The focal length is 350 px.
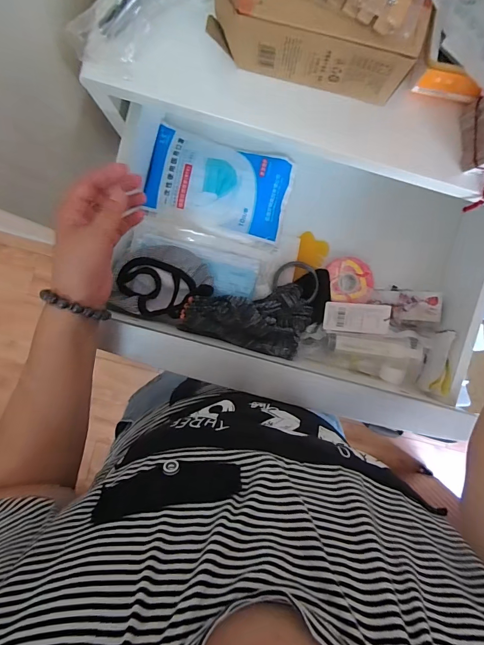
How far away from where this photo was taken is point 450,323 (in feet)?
1.638

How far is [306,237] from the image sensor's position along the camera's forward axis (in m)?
0.554

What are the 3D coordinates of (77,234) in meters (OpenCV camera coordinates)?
(-0.149, -0.080, 0.324)

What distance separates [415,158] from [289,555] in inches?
16.88

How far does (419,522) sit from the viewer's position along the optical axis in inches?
10.34

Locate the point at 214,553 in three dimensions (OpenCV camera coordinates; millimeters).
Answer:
(-17, 140, 217)

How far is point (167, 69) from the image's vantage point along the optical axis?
0.414 metres

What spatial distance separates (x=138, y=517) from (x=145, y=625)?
62 millimetres

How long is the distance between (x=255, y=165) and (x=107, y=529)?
1.562 feet

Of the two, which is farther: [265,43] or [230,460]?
[265,43]

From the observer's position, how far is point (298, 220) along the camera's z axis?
0.553 metres

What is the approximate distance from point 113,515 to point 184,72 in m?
0.472

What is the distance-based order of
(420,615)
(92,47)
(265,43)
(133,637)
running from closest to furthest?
(133,637), (420,615), (265,43), (92,47)

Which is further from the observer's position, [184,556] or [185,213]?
[185,213]

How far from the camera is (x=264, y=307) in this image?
1.579ft

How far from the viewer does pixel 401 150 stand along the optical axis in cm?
41.7

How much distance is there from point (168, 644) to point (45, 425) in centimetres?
24.3

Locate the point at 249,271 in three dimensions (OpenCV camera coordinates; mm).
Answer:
(12, -78, 533)

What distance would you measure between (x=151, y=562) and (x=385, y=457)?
1277 millimetres

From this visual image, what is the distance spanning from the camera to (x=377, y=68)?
0.327m

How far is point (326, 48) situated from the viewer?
0.320 m

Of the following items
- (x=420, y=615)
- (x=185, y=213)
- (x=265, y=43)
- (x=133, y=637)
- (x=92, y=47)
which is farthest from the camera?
(x=185, y=213)

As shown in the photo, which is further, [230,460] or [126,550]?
[230,460]
